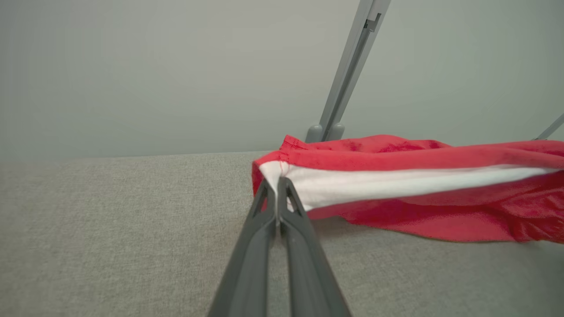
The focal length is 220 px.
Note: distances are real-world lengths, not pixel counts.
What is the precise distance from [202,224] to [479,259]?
0.24 metres

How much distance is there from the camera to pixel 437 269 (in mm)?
172

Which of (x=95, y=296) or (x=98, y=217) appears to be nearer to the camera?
(x=95, y=296)

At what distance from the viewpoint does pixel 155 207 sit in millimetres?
169

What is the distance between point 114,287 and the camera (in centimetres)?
12.2

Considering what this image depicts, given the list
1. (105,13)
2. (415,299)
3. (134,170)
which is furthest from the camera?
(105,13)

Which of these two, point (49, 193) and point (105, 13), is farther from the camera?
point (105, 13)

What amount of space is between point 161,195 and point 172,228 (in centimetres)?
3.6

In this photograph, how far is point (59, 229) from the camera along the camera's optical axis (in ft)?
0.46

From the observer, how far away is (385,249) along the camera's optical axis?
0.18 meters

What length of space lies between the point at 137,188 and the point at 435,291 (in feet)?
0.82

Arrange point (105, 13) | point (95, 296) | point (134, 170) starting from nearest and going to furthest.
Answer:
1. point (95, 296)
2. point (134, 170)
3. point (105, 13)

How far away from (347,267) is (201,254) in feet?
0.34

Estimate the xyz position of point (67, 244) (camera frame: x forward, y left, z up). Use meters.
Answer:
(0.135, 0.141, -0.049)

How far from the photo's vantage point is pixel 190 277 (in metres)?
0.14

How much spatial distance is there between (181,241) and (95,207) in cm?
7.4

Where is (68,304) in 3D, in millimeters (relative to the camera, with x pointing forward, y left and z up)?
(111, 118, -75)

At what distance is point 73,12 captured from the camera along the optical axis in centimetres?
27.6

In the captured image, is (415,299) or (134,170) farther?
(134,170)

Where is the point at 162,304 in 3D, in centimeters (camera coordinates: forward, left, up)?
(12.1, 6.8, -7.7)

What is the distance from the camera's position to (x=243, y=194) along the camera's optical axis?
0.20m

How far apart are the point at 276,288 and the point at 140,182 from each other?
14.4cm

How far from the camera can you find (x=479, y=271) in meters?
0.18
